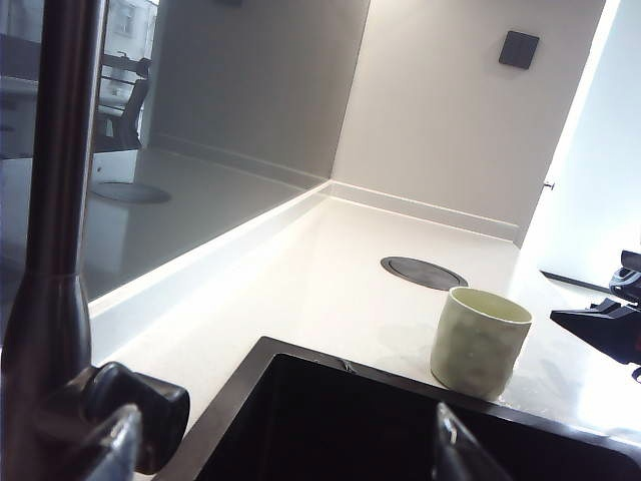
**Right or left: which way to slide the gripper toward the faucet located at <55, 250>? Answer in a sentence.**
To line up with the faucet located at <55, 250>, the gripper must shift left.

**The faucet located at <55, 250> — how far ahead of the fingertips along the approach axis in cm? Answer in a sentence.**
The fingertips would come level with the faucet located at <55, 250> after a forward move of 11.8 cm.

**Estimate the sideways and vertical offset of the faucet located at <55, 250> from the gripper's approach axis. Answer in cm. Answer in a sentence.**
To line the gripper up with the faucet located at <55, 250> in its own frame, it should move 11.9 cm to the left and 2.7 cm down.

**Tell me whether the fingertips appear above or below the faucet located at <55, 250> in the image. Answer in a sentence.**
In the image, the fingertips are below the faucet located at <55, 250>.

